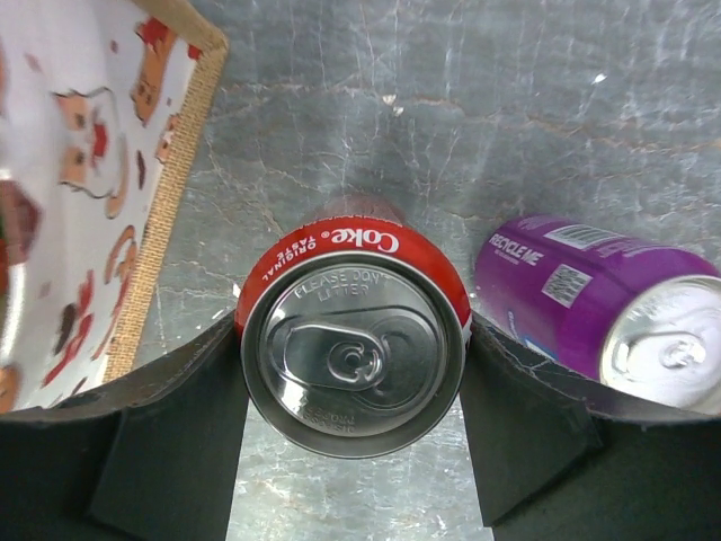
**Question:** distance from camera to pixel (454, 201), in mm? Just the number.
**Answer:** 237

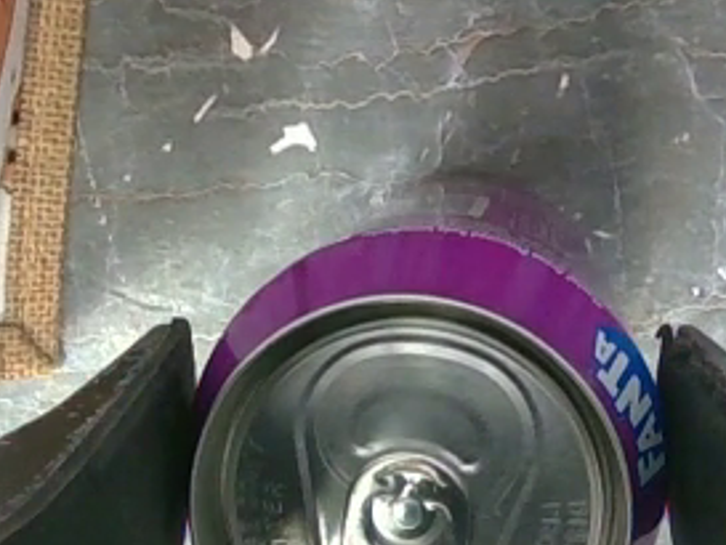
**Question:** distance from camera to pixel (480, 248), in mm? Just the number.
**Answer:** 134

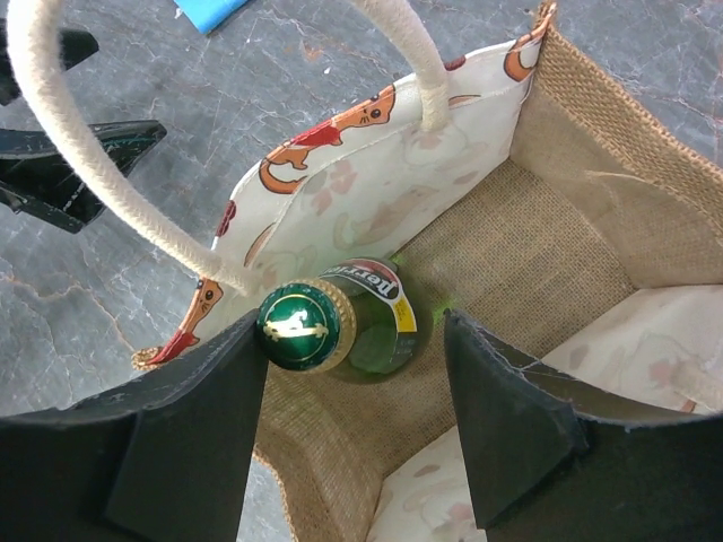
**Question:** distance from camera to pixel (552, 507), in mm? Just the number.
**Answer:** 71

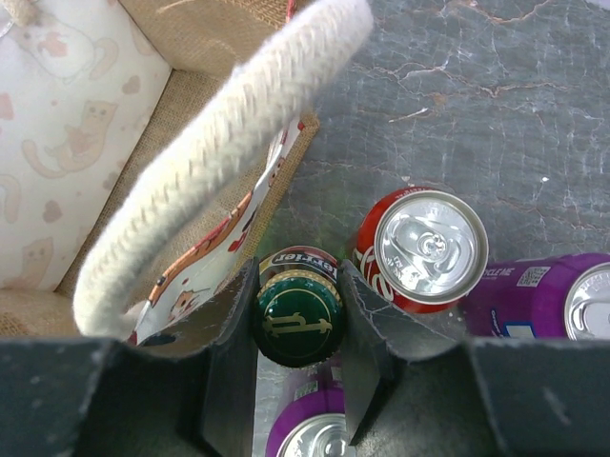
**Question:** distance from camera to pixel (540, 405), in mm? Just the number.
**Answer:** 31

